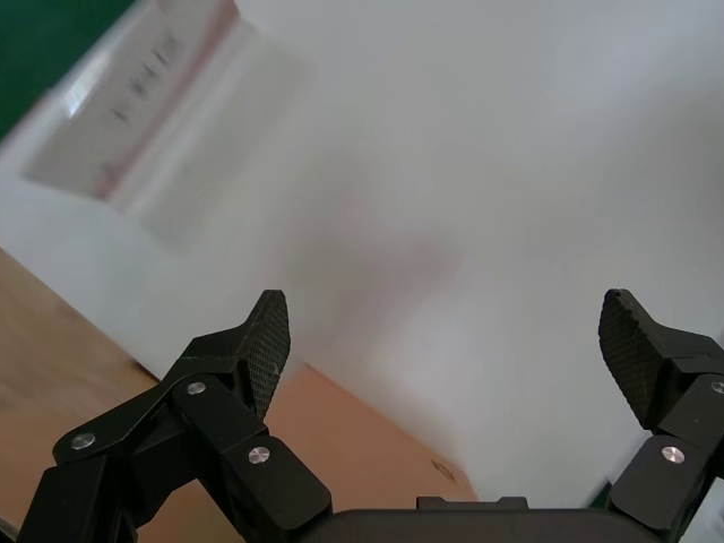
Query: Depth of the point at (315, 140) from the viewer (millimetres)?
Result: I'd say 475 mm.
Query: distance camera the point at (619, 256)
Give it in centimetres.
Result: 46.5 cm, roughly.
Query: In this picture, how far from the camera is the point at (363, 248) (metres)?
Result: Depth: 0.487 m.
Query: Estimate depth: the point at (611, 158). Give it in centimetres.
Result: It's 44.8 cm away.
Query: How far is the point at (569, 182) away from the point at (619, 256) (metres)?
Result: Roughly 0.089 m.
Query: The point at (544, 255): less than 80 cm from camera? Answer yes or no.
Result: Yes
